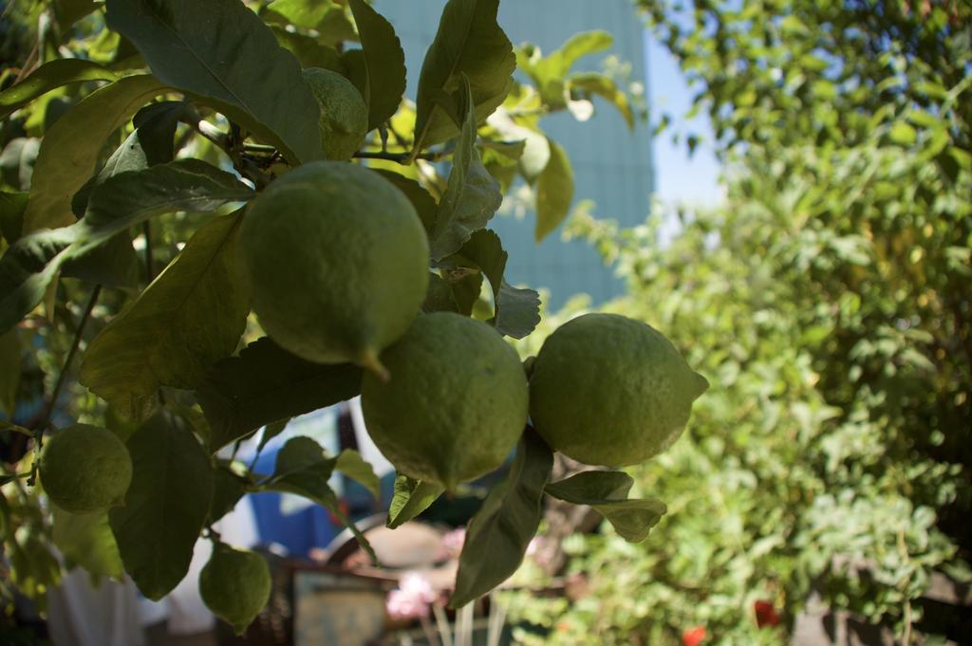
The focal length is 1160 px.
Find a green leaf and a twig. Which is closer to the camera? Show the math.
Green leaf: at (173, 323), depth ~ 42.7 cm
Twig: at (63, 379), depth ~ 49.9 cm
Compare the depths: 42.7 < 49.9
Answer: green leaf
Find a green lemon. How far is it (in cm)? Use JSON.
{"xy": [333, 263], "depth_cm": 32.3}
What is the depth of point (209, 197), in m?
0.382
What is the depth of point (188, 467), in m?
0.520
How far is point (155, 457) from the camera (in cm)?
52.9
